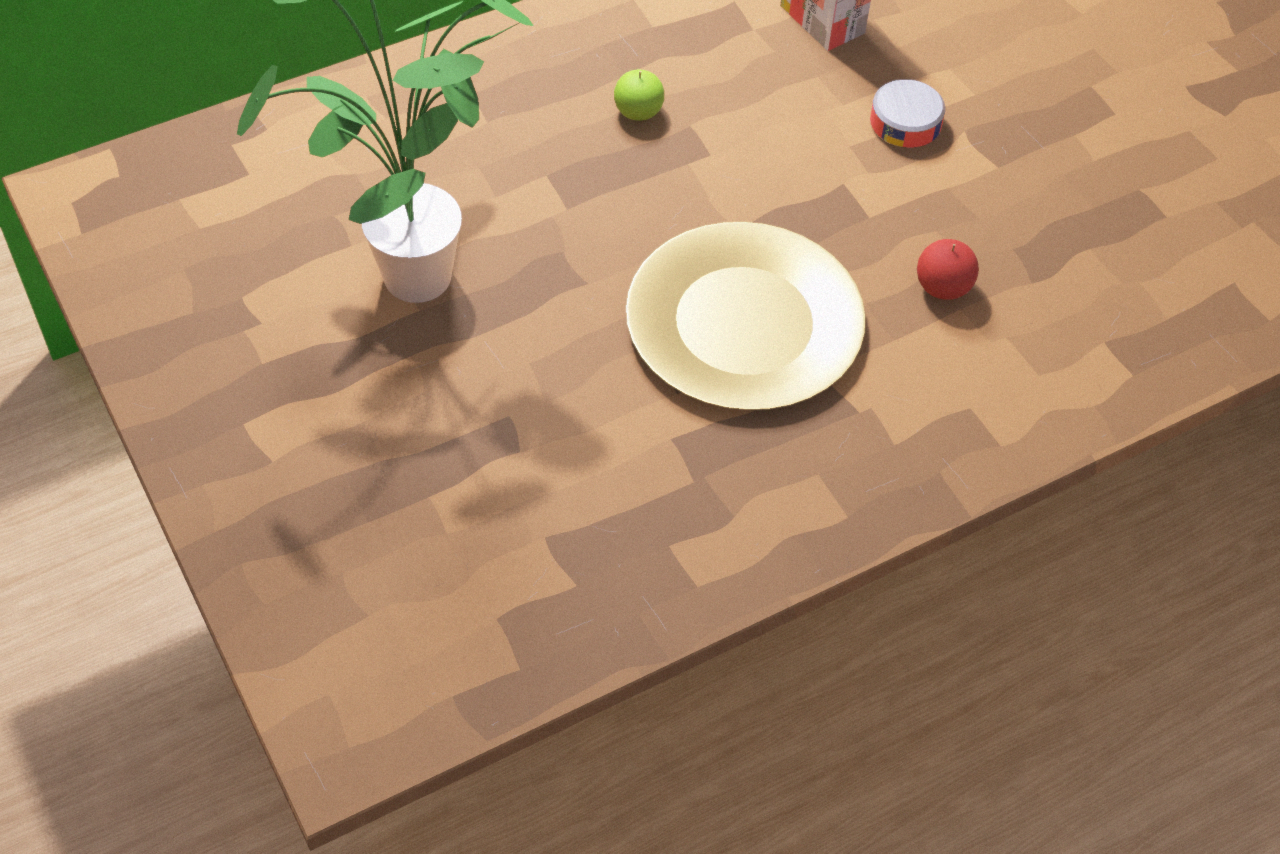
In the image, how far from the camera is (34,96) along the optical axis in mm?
2327

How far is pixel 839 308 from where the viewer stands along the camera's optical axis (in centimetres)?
194.8

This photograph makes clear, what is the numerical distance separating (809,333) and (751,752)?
696mm

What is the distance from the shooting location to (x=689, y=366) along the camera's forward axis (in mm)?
1900

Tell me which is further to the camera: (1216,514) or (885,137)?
(1216,514)

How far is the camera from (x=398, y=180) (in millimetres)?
1763

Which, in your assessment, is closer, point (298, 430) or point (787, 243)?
point (298, 430)

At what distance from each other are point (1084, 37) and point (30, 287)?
1.498 m

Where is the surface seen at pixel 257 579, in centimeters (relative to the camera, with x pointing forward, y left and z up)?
(174.6, 37.3, -14.9)

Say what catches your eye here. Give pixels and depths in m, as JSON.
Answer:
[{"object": "can", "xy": [907, 113], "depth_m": 2.090}]

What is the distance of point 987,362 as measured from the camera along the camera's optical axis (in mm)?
1928

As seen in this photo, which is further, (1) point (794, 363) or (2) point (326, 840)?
(1) point (794, 363)

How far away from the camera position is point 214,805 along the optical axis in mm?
2315

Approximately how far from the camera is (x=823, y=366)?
1901 mm

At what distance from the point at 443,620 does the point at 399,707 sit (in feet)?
0.325

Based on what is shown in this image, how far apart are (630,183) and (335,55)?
2.223ft

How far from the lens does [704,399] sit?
186.6 centimetres

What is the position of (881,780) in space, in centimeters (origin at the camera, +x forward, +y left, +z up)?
(236.5, -31.9, -46.6)
